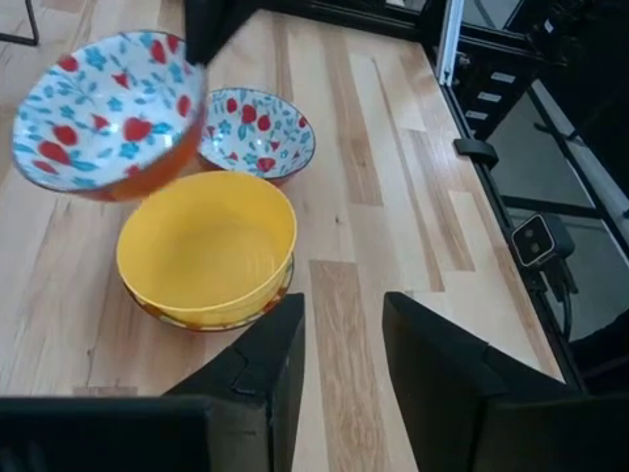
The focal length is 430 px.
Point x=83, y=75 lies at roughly 24.8 cm from the camera.
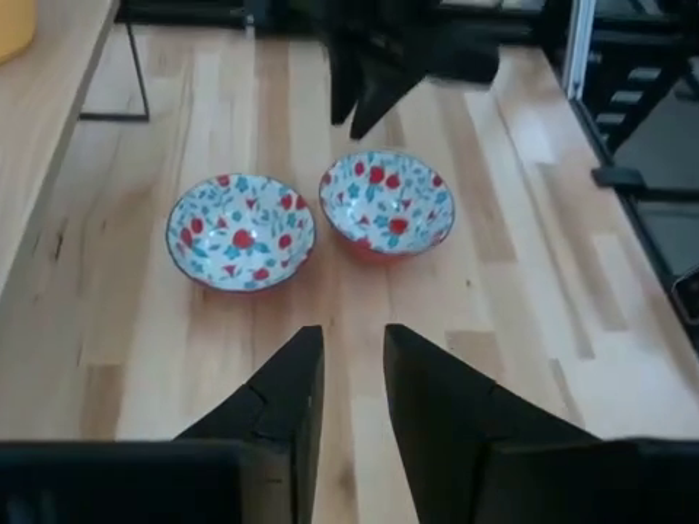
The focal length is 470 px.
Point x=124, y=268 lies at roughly 40.3 cm from the camera.
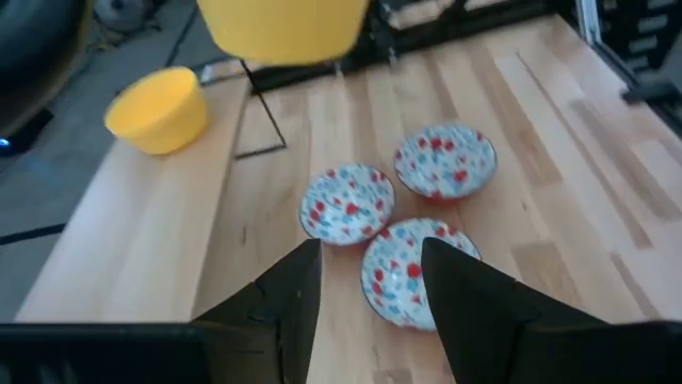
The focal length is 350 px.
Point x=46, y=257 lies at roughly 188.8 cm from the camera.
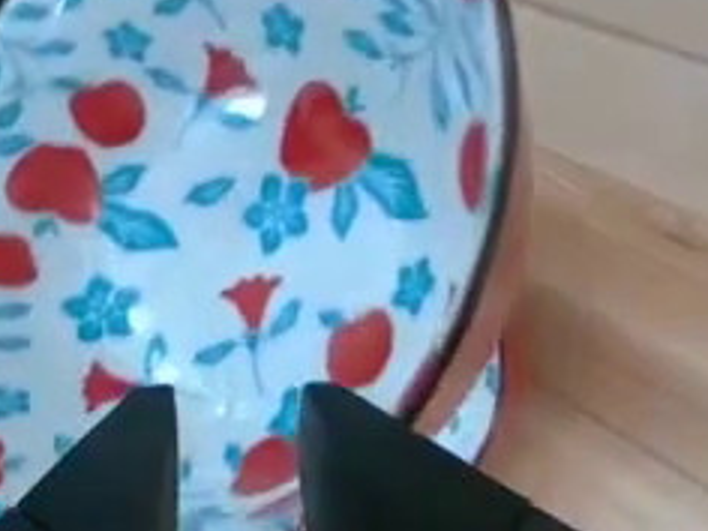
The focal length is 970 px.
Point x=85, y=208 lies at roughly 18.3 cm from the camera.
